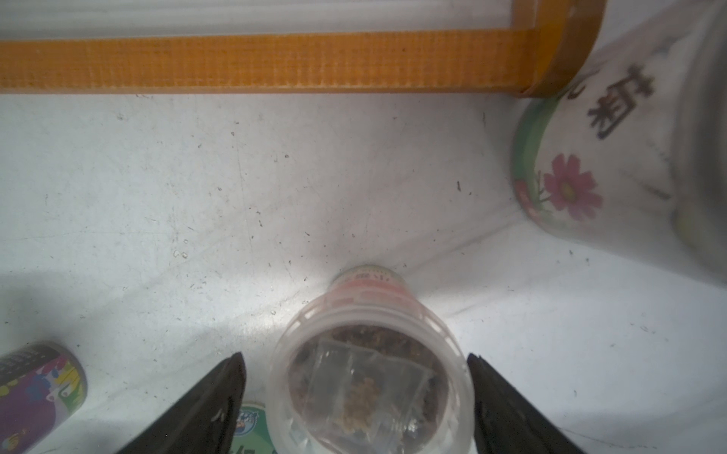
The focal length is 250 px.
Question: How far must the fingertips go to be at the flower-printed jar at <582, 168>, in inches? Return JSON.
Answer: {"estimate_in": 4.0}

